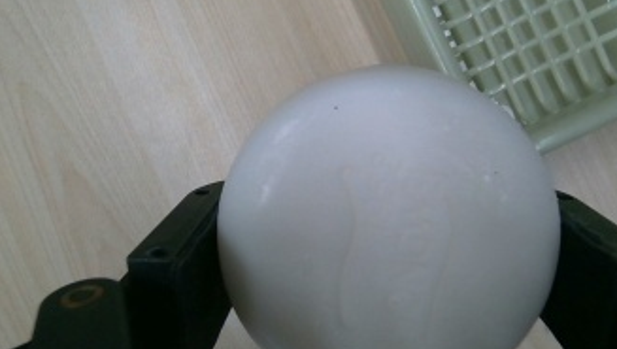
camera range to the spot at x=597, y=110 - 13.0 cm
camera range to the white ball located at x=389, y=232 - 6.6 cm
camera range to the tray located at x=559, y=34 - 14.9 cm
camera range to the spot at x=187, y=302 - 7.0 cm
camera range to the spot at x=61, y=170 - 18.9 cm
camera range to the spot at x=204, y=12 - 17.7 cm
